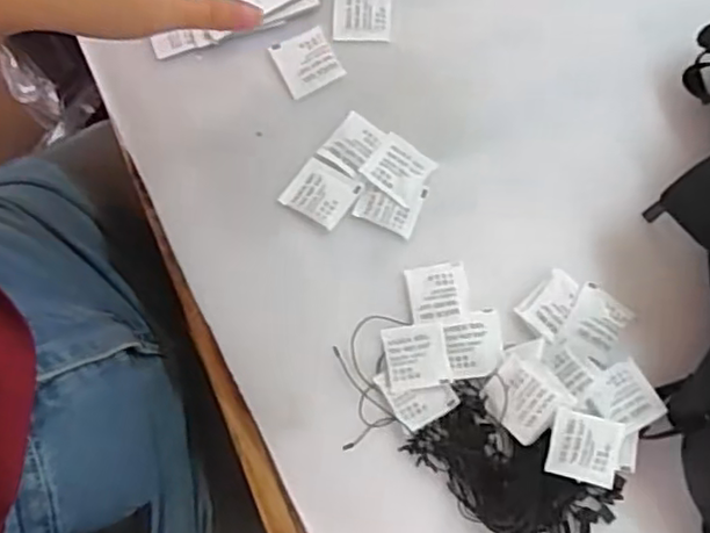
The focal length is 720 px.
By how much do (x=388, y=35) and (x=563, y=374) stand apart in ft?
0.85

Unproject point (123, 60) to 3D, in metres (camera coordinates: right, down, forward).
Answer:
(-0.160, -0.142, 0.502)

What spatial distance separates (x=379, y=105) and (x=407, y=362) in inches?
6.98

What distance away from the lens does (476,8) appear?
1.674 feet

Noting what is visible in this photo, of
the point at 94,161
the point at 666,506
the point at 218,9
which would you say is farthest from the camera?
the point at 94,161

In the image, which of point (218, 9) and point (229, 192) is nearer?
point (218, 9)

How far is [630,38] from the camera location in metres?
0.50

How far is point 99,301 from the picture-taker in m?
0.47

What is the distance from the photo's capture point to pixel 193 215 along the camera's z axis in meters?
0.48

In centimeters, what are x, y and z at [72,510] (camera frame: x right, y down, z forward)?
(-14.8, 12.8, 37.8)

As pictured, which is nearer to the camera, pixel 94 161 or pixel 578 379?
pixel 578 379

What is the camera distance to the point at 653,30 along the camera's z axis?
0.50 meters

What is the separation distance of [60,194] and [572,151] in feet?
1.22

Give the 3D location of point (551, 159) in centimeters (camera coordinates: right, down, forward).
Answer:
(13.5, -7.3, 49.6)

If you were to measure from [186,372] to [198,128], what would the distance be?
17.0 cm

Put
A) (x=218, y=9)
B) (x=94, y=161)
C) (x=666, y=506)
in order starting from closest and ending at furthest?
(x=218, y=9) < (x=666, y=506) < (x=94, y=161)

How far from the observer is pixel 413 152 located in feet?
1.61

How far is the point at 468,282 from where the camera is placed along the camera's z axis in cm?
47.6

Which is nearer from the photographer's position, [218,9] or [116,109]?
[218,9]

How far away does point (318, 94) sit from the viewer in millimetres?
502

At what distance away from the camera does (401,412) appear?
17.85 inches

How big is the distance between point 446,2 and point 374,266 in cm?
19.6

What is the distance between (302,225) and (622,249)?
0.706ft
